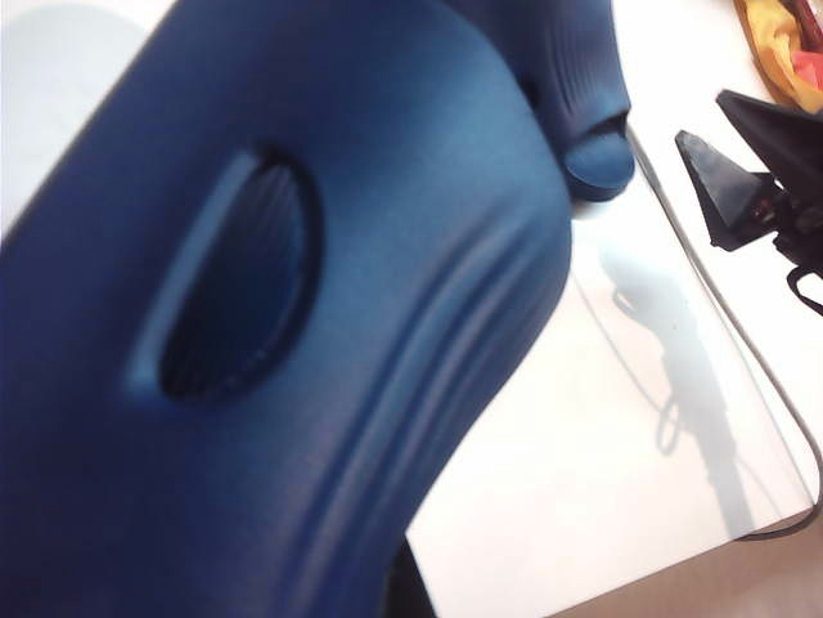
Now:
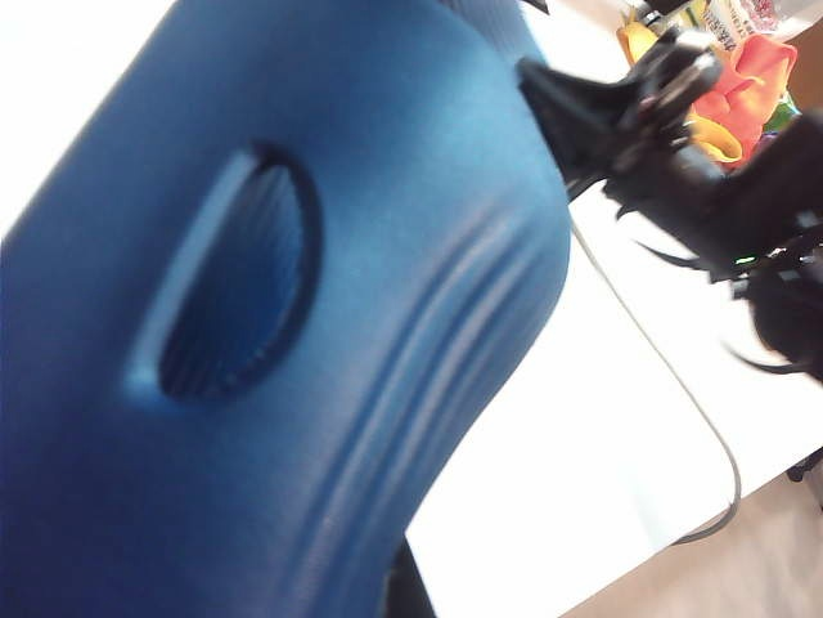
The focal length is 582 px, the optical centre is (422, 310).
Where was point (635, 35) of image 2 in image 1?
[755, 3]
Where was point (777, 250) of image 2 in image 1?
out of view
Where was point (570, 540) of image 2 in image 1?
[631, 523]
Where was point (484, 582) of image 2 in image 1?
[538, 553]
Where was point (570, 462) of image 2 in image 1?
[638, 448]
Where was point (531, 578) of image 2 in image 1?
[587, 556]
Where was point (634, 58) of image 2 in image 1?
[749, 26]
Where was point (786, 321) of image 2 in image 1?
out of view
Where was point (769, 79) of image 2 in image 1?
out of view
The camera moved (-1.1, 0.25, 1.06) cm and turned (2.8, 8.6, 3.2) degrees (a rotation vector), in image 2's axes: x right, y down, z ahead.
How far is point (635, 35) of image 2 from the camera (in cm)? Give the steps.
Match in image 1: (755, 3)
Lens distortion: small
With the camera's turn undone = (755, 3) rotated by (-2.8, -8.6, -3.2) degrees = (626, 43)
Shift in x = 626 − 635 = -9 px, too small to triangulate
Estimated depth ≈ 81.6 cm
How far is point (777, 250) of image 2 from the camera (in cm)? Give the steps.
Match in image 1: out of view, so can't triangulate
Estimated depth ≈ 37.5 cm
